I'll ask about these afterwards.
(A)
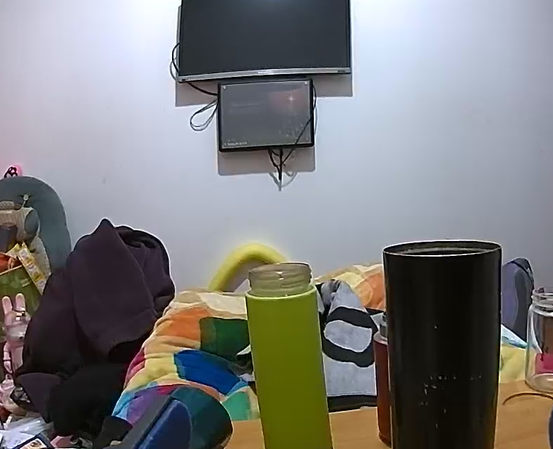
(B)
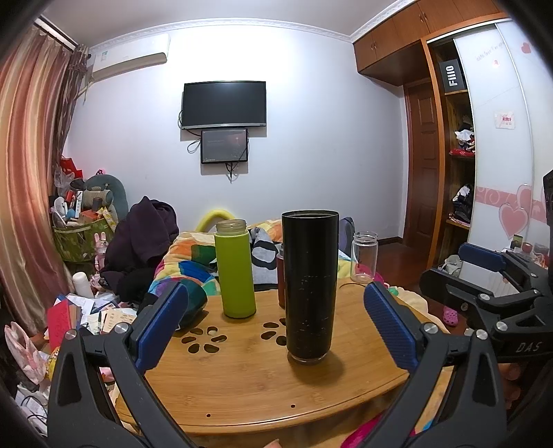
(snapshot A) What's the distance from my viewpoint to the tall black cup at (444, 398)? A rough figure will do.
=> 0.2 metres
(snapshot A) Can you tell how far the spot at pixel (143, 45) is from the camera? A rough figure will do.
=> 1.8 metres
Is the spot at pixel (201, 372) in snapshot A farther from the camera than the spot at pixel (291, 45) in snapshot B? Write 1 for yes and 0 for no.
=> 0
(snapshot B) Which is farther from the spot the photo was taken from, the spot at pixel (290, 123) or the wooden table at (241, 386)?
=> The spot at pixel (290, 123)
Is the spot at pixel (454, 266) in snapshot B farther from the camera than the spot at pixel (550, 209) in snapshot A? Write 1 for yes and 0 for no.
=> 0
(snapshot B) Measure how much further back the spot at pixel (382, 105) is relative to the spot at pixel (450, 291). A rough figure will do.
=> 1.9 metres
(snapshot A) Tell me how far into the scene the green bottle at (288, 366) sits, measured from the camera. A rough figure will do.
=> 0.3 metres
